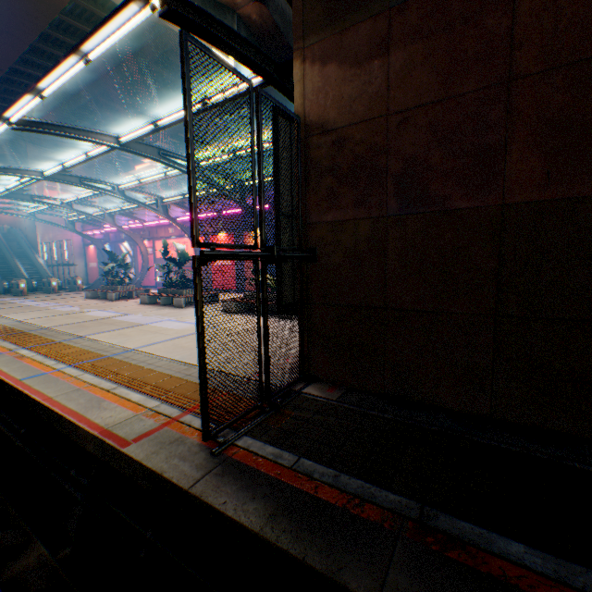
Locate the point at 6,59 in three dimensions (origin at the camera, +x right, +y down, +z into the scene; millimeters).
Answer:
(-16195, -13199, 16531)

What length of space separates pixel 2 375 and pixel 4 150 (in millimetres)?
36135

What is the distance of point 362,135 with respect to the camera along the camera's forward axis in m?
4.81

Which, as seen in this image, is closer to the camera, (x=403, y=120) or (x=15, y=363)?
(x=403, y=120)

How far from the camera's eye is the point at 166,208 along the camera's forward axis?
20547mm

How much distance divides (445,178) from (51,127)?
38.2 feet

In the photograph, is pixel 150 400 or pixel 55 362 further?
pixel 55 362

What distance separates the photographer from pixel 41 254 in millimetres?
32031

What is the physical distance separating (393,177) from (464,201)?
43.3 inches

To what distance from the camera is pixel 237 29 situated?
1400 centimetres

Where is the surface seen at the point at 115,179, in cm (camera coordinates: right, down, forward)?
(-2344, -1505, 3838)

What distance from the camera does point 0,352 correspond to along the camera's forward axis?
27.0 ft

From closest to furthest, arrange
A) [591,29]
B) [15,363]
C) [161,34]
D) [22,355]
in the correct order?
[591,29] < [15,363] < [22,355] < [161,34]

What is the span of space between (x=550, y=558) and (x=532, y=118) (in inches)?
180

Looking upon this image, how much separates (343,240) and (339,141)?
1663 mm

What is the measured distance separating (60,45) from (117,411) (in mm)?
24419

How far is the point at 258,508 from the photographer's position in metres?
2.85

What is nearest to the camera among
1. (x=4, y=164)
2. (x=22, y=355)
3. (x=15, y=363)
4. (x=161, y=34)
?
(x=15, y=363)

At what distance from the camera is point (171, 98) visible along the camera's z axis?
77.0ft

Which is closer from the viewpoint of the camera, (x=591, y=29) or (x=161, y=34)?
(x=591, y=29)

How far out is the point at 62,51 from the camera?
720 inches

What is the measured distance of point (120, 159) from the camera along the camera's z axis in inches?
1433

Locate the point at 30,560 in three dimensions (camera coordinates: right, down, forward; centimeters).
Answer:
(-327, 324, 363)
